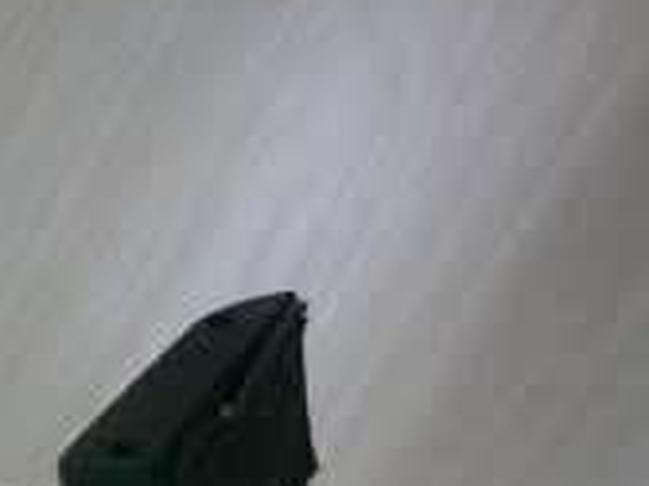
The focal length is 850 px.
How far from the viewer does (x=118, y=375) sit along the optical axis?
0.845 feet

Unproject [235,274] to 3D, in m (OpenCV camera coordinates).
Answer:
(-0.023, 0.009, 0.244)

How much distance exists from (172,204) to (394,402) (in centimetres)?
8.2

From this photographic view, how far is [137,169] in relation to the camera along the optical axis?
245 mm

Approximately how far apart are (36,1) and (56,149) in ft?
0.124

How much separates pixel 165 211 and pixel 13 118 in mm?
46

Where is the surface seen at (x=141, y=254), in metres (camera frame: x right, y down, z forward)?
(-0.048, 0.004, 0.249)

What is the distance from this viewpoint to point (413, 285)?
233 millimetres

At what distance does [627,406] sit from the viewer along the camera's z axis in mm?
226

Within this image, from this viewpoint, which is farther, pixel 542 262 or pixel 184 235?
pixel 184 235

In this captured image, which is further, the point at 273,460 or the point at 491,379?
the point at 491,379

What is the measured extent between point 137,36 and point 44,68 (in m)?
0.027

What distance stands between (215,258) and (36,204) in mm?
50

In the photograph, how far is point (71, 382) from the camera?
261 mm

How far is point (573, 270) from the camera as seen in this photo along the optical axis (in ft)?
0.730

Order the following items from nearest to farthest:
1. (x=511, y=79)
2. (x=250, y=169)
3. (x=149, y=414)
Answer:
(x=149, y=414)
(x=511, y=79)
(x=250, y=169)

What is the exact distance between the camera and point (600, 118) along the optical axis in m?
0.214

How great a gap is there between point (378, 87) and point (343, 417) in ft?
0.307

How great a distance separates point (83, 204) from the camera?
250 millimetres

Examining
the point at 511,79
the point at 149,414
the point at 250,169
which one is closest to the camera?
the point at 149,414

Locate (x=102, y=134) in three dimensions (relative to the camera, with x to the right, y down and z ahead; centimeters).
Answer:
(-5.7, -2.9, 24.5)

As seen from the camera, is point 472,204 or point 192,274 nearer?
point 472,204

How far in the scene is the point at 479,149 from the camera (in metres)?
0.223
